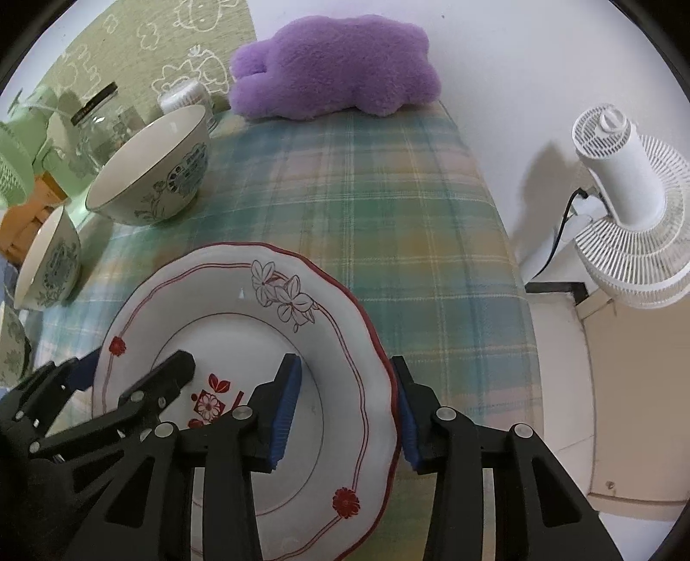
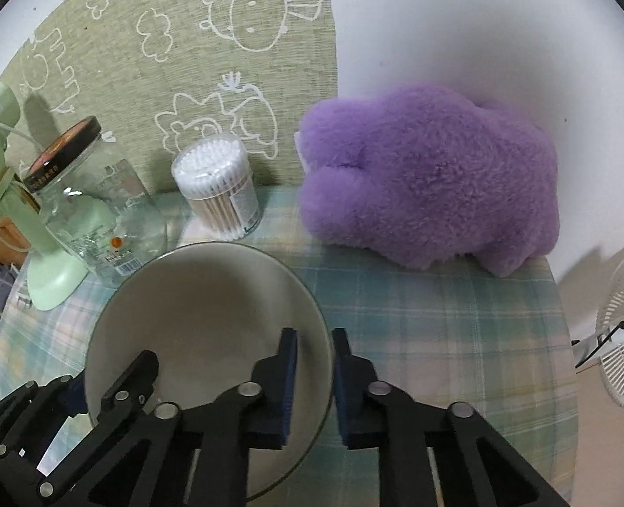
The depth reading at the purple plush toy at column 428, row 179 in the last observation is 14.7 cm.
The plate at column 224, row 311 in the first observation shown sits 13.5 cm from the camera.
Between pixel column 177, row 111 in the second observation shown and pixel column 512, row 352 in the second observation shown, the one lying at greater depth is pixel column 177, row 111 in the second observation shown.
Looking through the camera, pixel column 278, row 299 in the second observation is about 13.5 cm away.
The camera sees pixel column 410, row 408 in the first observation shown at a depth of 8.1 cm.
